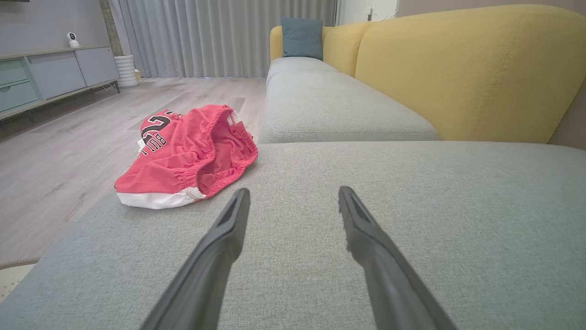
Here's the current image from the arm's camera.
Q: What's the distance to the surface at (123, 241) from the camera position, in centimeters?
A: Approximately 25.0 cm.
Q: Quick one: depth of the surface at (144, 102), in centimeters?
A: Estimated at 220.4 cm.
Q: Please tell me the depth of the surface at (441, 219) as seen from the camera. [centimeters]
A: 26.6 cm from the camera.
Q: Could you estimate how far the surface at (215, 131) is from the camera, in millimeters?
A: 372 mm, roughly.
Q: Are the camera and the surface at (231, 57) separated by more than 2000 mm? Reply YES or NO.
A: YES.
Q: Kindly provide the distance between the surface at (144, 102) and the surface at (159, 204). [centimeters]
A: My estimate is 245.0 cm.
